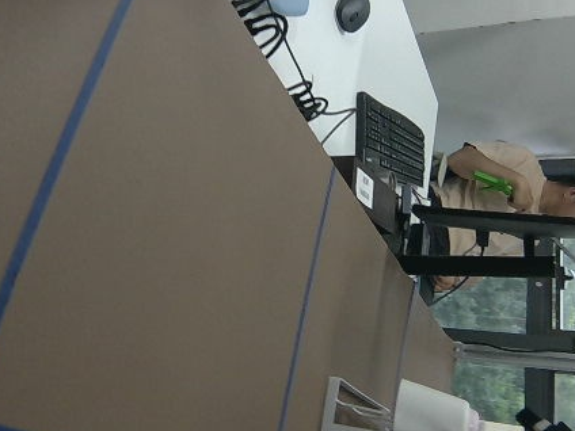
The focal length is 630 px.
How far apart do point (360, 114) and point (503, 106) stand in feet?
5.463

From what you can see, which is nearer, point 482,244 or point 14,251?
point 14,251

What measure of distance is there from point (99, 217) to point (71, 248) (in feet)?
0.106

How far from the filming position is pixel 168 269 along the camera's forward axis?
506 millimetres

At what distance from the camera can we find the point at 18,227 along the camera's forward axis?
0.375 meters

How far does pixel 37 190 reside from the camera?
38.7 cm

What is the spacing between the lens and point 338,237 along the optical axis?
0.830m

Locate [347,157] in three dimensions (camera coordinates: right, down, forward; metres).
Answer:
(0.095, -0.091, 0.993)

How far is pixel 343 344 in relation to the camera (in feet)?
2.770

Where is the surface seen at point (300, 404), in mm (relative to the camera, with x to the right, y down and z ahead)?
(15, 213, 723)

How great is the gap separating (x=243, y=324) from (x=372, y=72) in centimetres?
79.5

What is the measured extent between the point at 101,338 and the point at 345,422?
47.4 cm

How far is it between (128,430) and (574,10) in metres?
2.165

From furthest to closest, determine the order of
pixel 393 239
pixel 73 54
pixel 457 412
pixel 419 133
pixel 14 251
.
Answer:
pixel 419 133, pixel 393 239, pixel 457 412, pixel 73 54, pixel 14 251

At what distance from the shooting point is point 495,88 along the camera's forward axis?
8.331ft

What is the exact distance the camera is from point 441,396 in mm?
772

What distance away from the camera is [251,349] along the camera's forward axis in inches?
24.62

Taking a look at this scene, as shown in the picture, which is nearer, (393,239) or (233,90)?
(233,90)

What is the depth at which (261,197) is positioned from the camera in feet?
2.102

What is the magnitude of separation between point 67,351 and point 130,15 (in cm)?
24.2

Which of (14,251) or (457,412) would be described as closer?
(14,251)

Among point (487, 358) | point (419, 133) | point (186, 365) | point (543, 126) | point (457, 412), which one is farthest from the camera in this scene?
point (543, 126)

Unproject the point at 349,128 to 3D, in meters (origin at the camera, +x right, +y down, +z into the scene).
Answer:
(0.114, -0.161, 1.154)
